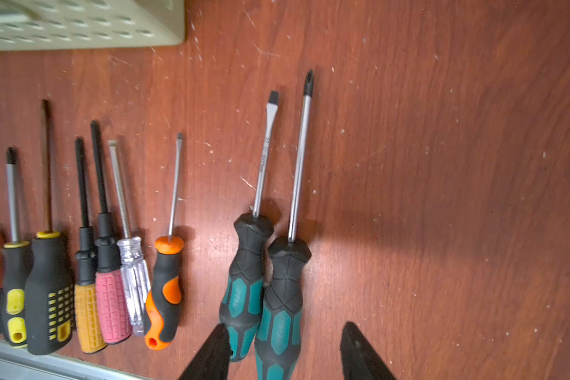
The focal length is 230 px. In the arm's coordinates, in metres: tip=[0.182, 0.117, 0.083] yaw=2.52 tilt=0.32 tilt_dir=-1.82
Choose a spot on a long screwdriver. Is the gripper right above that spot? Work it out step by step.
Long screwdriver: pixel (241, 300)
Going straight down, the gripper lands at: (303, 272)
Offset right in the picture ~ -0.040 m
Offset up in the picture ~ -0.018 m
Picture right, in the arm's axes = (cos(yaw), sin(yaw)) = (cos(2.52), sin(2.52)) = (-0.813, 0.582)
Picture up, in the arm's axes = (-sin(yaw), cos(yaw)) = (-0.582, -0.813)
Move = offset right * picture right + offset up * picture up = -0.040 * (-0.813, 0.582) + (-0.018) * (-0.582, -0.813) = (0.043, -0.009) m
Goal = tip + move = (0.182, 0.117) + (0.043, -0.009) = (0.225, 0.108) m
Distance to move = sqrt(0.043**2 + (-0.009)**2) = 0.044 m
Lined up (within 0.02 m)? 0.044 >= 0.02, so no
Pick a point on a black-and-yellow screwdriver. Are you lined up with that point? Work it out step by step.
Black-and-yellow screwdriver: pixel (49, 287)
Going straight down, the gripper lands at: (303, 272)
Offset right in the picture ~ -0.202 m
Offset up in the picture ~ -0.025 m
Picture right, in the arm's axes = (cos(yaw), sin(yaw)) = (cos(2.52), sin(2.52)) = (-0.813, 0.582)
Picture up, in the arm's axes = (-sin(yaw), cos(yaw)) = (-0.582, -0.813)
Move = offset right * picture right + offset up * picture up = -0.202 * (-0.813, 0.582) + (-0.025) * (-0.582, -0.813) = (0.179, -0.097) m
Goal = tip + move = (0.182, 0.117) + (0.179, -0.097) = (0.361, 0.020) m
Distance to move = sqrt(0.179**2 + (-0.097)**2) = 0.204 m
Lined up (within 0.02 m)? 0.204 >= 0.02, so no
